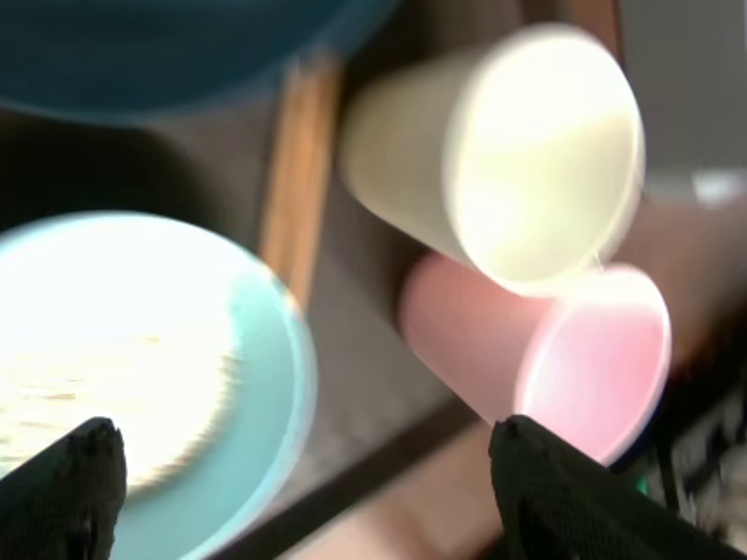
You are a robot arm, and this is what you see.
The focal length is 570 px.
The separation between the fingertips and the pink cup measures 16.4 centimetres.
The bowl at (95,272) lies roughly 10.9 centimetres from the fingertips.
